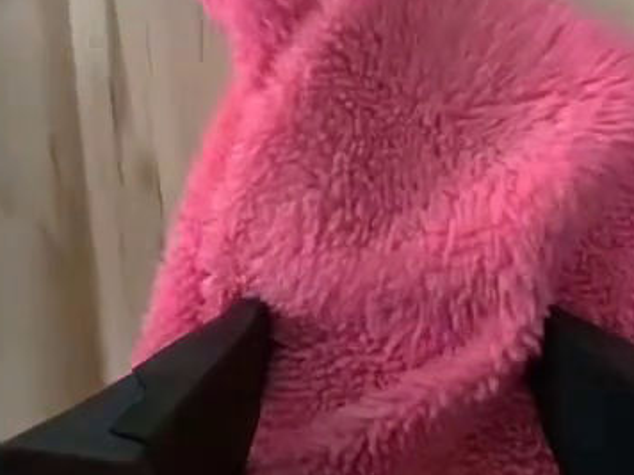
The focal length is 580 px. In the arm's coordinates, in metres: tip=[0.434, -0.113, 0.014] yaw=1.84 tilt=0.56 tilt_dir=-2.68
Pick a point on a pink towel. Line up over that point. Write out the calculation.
Pink towel: at (474, 164)
Spot straight below the gripper: (402, 331)
Offset right in the image ≈ 0.015 m
Offset up in the image ≈ 0.032 m
Image right, in the arm's axes = (cos(yaw), sin(yaw)) = (cos(1.84), sin(1.84)) = (-0.266, 0.964)
Image up, in the arm's axes = (-sin(yaw), cos(yaw)) = (-0.964, -0.266)
Move = offset right × image right + offset up × image up = 0.015 × (-0.266, 0.964) + 0.032 × (-0.964, -0.266) = (-0.035, 0.006) m
New position = tip + move = (0.434, -0.113) + (-0.035, 0.006) = (0.399, -0.107) m
Length of the move = √((-0.035)² + 0.006²) = 0.036 m
Lined up to begin with (within 0.02 m)? 0.036 ≥ 0.02, so no
